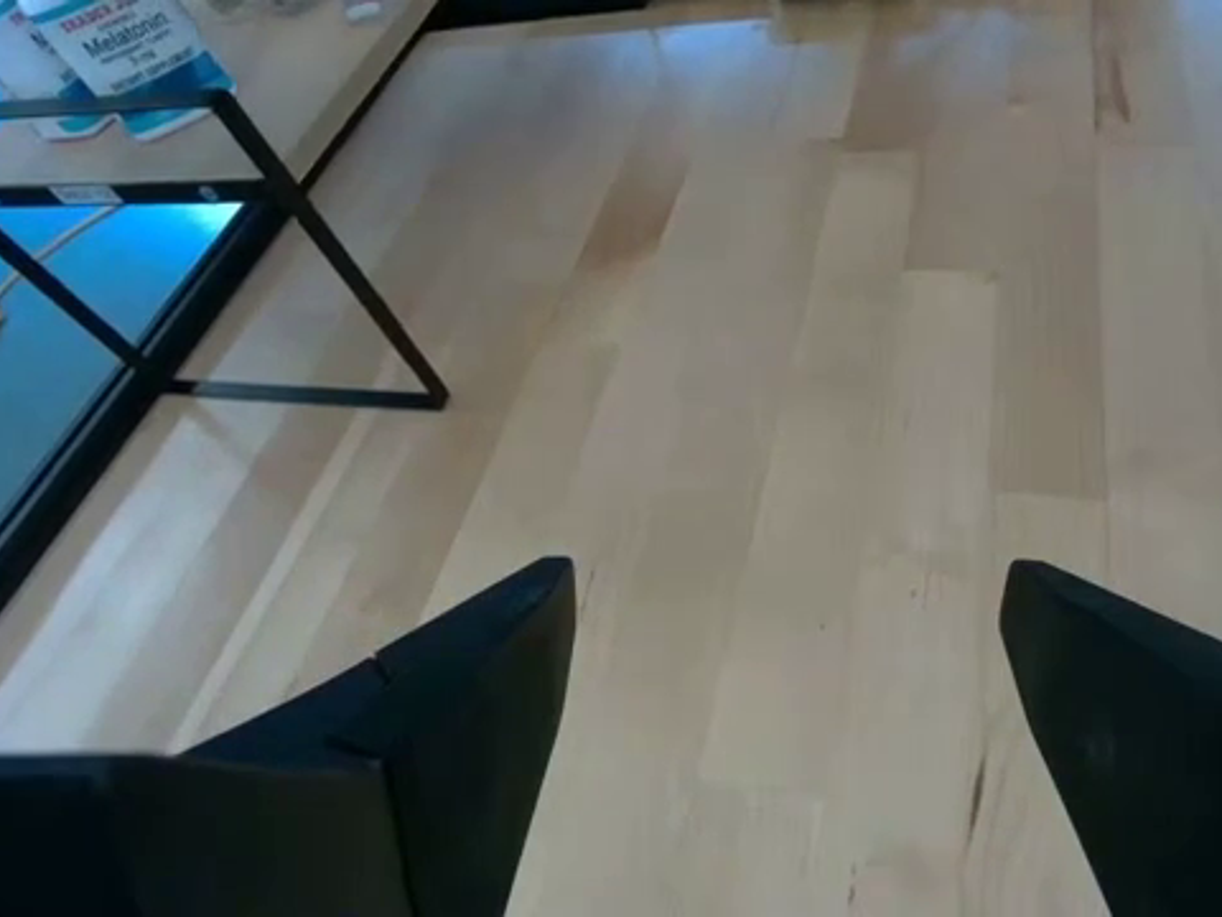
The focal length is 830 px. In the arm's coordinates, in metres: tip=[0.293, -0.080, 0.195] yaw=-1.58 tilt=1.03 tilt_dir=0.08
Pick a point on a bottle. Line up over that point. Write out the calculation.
Bottle: pixel (1, 59)
Going straight down, the gripper lands at: (843, 911)
Offset right in the image: about -0.320 m
Offset up in the image: about 0.299 m
Image right, in the arm's axes = (cos(yaw), sin(yaw)) = (cos(-1.58), sin(-1.58)) = (-0.009, -1.000)
Image up, in the arm's axes = (-sin(yaw), cos(yaw)) = (1.000, -0.009)
Move = offset right * image right + offset up * image up = -0.320 * (-0.009, -1.000) + 0.299 * (1.000, -0.009) = (0.302, 0.317) m
Goal = tip + move = (0.293, -0.080) + (0.302, 0.317) = (0.595, 0.237) m
Length of the move = sqrt(0.302^2 + 0.317^2) = 0.438 m
Lined up before the move (within 0.02 m)? 0.438 >= 0.02, so no
